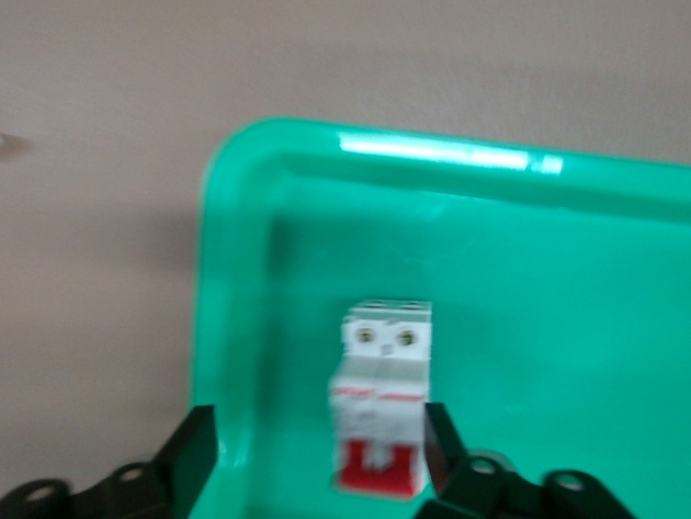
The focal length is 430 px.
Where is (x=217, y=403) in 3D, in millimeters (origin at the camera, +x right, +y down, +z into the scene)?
(-65, 73, 214)

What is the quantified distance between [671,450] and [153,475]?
259 mm

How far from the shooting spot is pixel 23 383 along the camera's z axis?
0.24 m

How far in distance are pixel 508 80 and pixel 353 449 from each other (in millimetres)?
179

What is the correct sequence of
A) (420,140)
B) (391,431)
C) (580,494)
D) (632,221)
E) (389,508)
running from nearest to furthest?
1. (580,494)
2. (391,431)
3. (420,140)
4. (632,221)
5. (389,508)

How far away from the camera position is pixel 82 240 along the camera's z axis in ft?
0.75

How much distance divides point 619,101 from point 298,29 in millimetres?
157

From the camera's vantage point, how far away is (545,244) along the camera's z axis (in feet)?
0.69

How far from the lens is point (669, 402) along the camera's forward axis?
0.22 m

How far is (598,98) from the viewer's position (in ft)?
0.66

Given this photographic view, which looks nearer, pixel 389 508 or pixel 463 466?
pixel 463 466

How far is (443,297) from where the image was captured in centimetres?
21.9

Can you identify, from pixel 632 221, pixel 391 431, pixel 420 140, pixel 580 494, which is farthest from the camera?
pixel 632 221

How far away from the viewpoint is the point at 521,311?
21.8 cm

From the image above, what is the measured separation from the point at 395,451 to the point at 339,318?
82mm

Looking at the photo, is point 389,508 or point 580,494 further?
point 389,508

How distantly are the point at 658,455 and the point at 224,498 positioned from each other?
23.9cm

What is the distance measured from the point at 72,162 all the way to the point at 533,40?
238mm

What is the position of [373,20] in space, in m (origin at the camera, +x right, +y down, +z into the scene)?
(0.013, -0.114, 0.201)

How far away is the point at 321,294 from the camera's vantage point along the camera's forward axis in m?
0.22

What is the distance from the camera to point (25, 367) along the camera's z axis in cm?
24.3

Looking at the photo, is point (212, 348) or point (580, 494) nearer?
point (580, 494)

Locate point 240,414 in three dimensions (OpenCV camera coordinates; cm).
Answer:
(-5.7, 8.4, 23.0)
